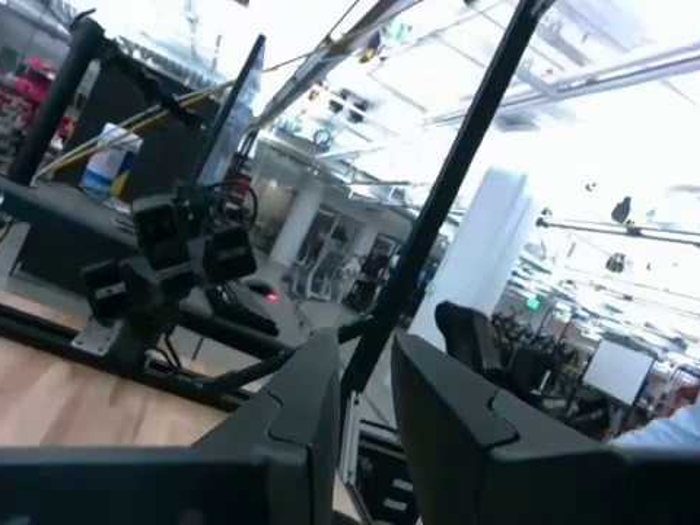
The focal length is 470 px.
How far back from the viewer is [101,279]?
0.496 m

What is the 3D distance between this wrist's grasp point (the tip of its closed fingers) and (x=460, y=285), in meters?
3.784

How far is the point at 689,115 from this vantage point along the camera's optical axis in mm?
3361

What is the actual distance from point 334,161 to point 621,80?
2.524m

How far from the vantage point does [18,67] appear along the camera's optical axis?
3.874m

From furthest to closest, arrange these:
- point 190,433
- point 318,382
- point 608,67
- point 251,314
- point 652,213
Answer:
point 652,213 → point 608,67 → point 251,314 → point 190,433 → point 318,382

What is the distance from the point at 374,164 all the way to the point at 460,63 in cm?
122.7

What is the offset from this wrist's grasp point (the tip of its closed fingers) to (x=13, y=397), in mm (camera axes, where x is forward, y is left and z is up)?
(388, 378, -130)

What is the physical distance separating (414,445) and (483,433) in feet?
0.082

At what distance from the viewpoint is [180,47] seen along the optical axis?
13.965 ft

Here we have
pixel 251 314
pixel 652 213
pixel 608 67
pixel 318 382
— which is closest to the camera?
pixel 318 382

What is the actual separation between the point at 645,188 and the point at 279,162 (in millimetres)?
3305

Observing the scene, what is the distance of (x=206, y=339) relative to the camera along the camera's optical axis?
990mm

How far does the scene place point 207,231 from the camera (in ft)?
1.803

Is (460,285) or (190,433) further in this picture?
(460,285)

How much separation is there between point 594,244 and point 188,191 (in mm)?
4581

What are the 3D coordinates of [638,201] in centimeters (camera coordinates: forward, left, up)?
(417.8, -246.7, 51.9)

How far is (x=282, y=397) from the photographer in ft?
0.235

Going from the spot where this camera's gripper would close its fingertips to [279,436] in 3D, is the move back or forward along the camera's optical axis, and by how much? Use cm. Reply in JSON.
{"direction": "back", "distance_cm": 5.0}

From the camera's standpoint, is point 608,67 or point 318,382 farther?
point 608,67

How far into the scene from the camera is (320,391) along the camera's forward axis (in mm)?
73

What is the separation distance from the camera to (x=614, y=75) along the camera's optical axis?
3261 mm

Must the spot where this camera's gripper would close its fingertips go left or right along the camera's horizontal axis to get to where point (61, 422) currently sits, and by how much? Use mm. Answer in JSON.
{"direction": "left", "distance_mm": 321}

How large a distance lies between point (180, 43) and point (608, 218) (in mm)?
4208

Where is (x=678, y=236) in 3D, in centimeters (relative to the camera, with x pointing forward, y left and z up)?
(407.4, -274.0, 21.2)

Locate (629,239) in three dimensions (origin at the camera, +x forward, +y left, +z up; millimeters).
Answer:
(4274, -2449, 198)

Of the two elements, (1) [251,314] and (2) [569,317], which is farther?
(2) [569,317]
